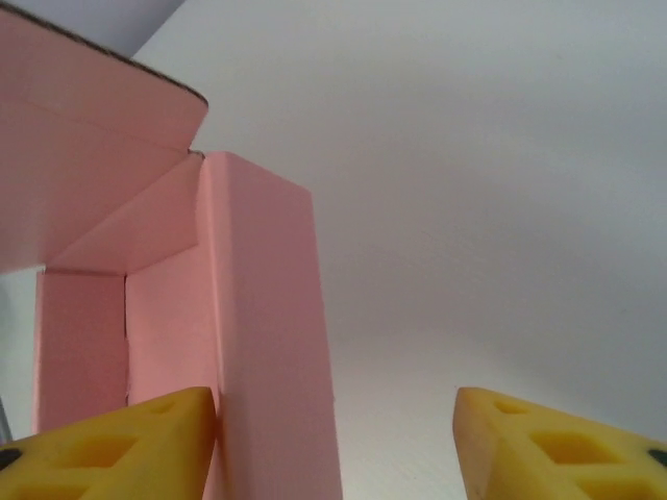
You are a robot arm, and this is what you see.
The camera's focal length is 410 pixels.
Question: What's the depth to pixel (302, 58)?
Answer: About 43.9 centimeters from the camera.

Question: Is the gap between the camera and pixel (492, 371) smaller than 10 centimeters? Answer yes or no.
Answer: no

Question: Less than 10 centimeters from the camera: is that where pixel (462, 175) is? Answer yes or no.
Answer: no

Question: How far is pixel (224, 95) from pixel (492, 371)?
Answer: It's about 41.0 centimeters.

